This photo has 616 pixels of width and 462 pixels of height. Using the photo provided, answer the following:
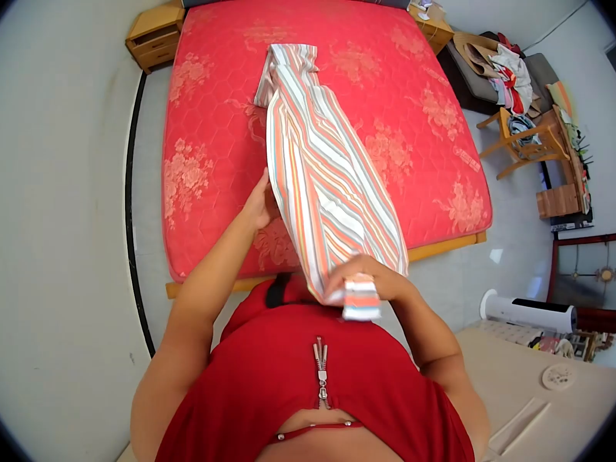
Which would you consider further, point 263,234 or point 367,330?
point 263,234

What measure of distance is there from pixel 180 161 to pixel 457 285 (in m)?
2.114

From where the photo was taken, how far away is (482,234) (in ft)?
3.723

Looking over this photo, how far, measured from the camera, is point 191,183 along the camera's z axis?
0.920m

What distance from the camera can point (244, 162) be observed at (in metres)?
0.961

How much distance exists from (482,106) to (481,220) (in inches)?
58.80

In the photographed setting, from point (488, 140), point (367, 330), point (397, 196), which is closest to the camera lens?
point (367, 330)

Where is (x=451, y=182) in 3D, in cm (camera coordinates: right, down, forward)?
(78.3, -25.3, 109.7)

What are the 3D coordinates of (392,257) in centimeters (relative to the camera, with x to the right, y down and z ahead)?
(35.1, 11.2, 93.7)

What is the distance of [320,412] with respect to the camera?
0.181 meters

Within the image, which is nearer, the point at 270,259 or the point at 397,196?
the point at 270,259

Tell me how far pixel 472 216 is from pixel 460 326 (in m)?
1.149

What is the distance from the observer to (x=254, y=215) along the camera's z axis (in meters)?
0.487

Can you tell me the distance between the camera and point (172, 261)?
87.2 cm

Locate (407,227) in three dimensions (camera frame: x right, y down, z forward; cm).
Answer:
(46.9, -1.1, 105.1)

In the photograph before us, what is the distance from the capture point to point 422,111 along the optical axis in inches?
43.66

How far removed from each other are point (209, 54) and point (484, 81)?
7.349 ft

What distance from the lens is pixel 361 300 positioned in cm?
28.8

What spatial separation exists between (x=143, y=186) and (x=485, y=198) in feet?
7.438

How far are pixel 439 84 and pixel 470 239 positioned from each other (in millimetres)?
995

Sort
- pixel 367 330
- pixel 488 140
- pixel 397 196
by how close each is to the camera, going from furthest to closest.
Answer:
1. pixel 488 140
2. pixel 397 196
3. pixel 367 330

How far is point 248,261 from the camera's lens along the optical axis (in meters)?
0.925
